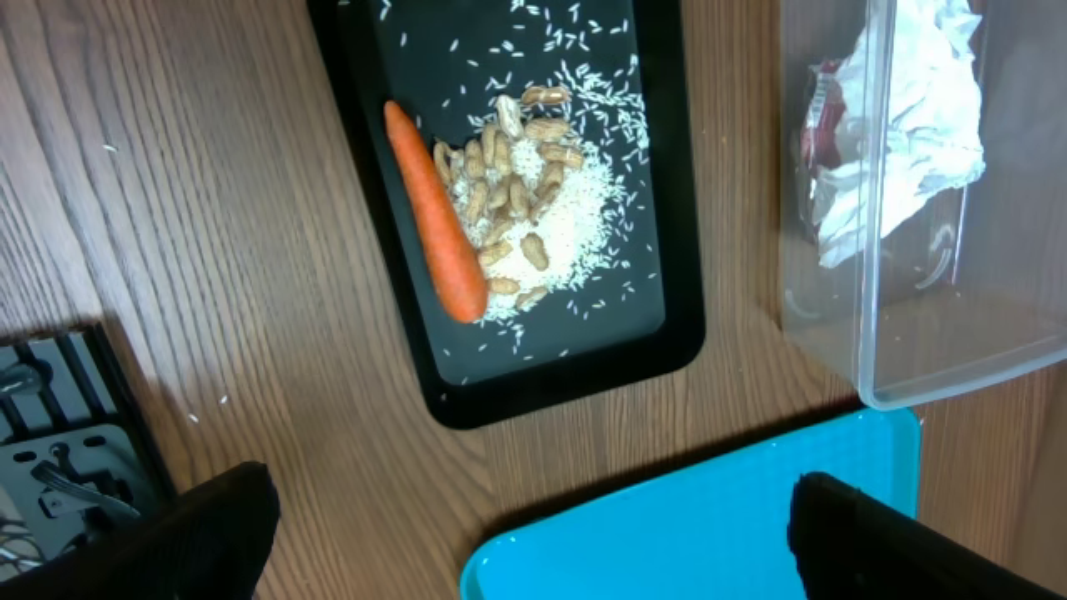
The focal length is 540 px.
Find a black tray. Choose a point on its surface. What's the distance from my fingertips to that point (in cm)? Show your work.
Where the fingertips would meet: pixel (530, 493), depth ≈ 9.5 cm
Black tray: pixel (490, 380), depth ≈ 37.9 cm
Ahead = object depth - fingertip depth = 37.9 - 9.5 = 28.4 cm
Right of the fingertips ≈ -3.1 cm
Down from the fingertips ≈ 2.1 cm
Straight-line distance = sqrt(ahead^2 + right^2 + down^2) = sqrt(28.4^2 + (-3.1)^2 + 2.1^2) = 28.6 cm
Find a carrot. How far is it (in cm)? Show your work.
Location: (457, 275)
Edges: (395, 104), (473, 321)
Size in pixels = sqrt((473 - 395)^2 + (321 - 104)^2) = 231 px
True size ≈ 13.3 cm
Depth = focal length * true size / size in pixels = 540 * 13.3 / 231 = 31.1 cm
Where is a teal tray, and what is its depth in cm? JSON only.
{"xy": [679, 539], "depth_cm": 46.6}
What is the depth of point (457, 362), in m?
0.370
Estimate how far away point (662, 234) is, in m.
0.366
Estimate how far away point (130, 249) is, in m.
0.305
